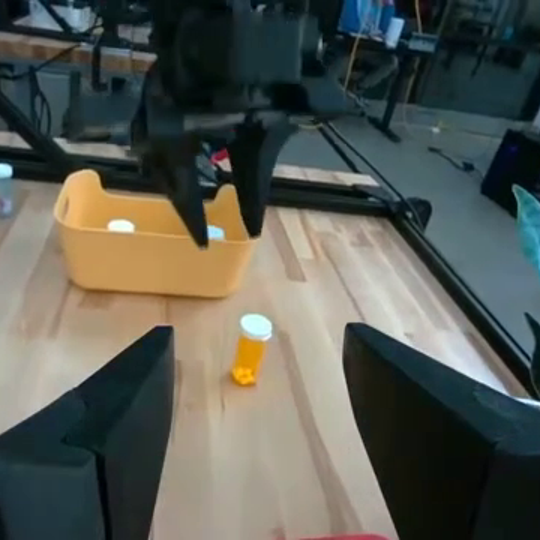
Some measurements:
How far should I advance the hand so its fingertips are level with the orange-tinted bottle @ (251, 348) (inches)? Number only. 9.9
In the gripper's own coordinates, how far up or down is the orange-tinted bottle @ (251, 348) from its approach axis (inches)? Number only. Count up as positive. -5.7
